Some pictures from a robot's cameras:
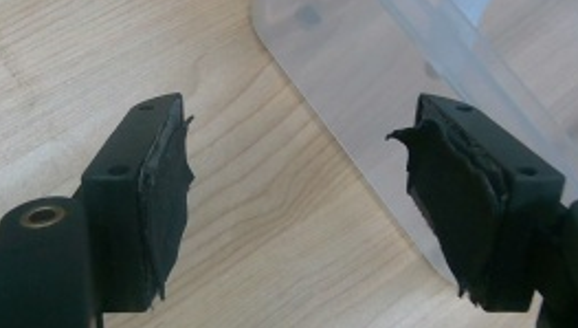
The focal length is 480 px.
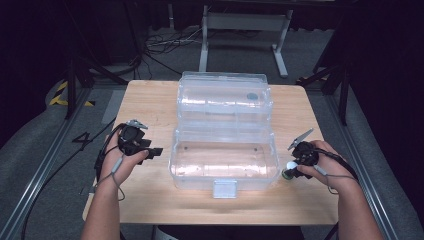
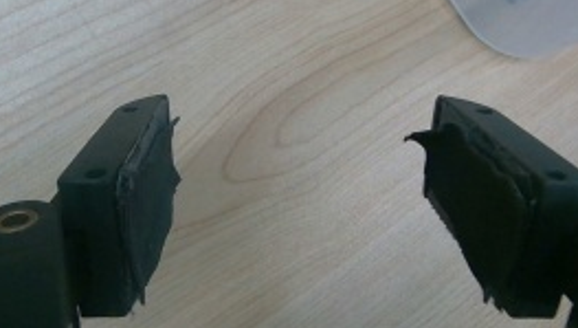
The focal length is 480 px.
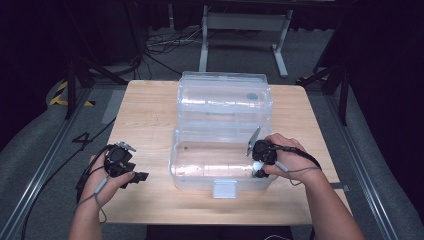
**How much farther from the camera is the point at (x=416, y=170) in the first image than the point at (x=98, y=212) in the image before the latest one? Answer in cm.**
3.8

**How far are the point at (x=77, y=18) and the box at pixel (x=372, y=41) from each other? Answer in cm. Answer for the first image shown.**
13.4

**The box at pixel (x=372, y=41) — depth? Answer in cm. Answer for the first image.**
15.4

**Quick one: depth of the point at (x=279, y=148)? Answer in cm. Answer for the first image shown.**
20.8

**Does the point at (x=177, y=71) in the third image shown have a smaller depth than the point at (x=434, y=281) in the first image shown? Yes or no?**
Yes.

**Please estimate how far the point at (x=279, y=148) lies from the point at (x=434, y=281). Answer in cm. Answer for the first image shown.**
8.6

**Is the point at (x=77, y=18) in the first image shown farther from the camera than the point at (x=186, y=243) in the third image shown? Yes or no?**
Yes.

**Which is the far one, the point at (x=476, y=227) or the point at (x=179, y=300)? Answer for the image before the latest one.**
point at (x=179, y=300)

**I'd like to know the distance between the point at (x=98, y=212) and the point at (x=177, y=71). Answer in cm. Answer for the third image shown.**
9.4

